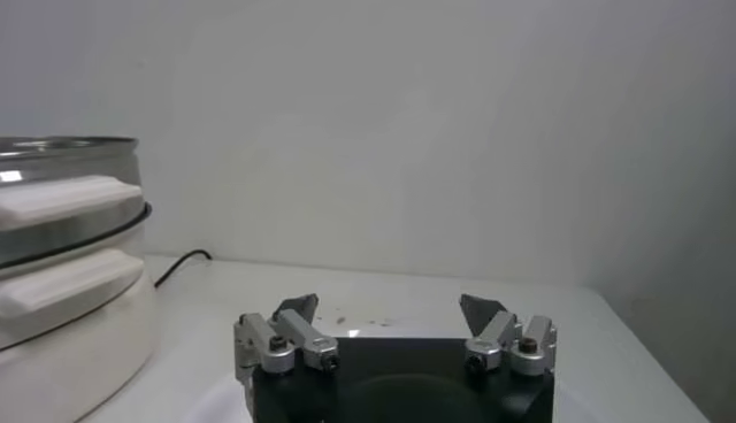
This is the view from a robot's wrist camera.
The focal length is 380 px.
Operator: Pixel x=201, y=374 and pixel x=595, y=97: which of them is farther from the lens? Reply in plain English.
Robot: Depth comparison of pixel x=201, y=374 and pixel x=595, y=97: the farther is pixel x=595, y=97.
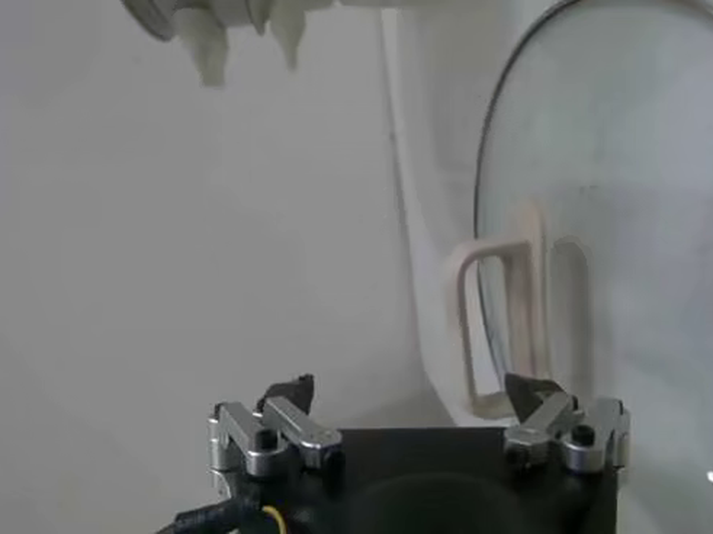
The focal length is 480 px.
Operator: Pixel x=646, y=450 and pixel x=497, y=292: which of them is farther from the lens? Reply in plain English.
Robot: Depth comparison of pixel x=646, y=450 and pixel x=497, y=292: the farther is pixel x=497, y=292.
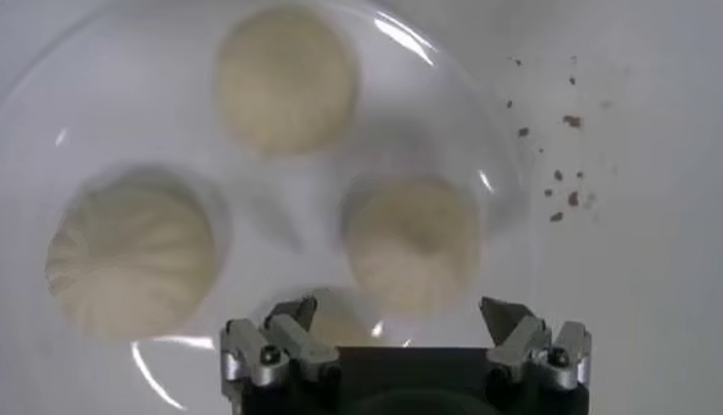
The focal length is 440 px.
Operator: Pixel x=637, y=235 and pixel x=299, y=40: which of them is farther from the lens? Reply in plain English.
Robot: Depth comparison of pixel x=637, y=235 and pixel x=299, y=40: the farther is pixel x=637, y=235.
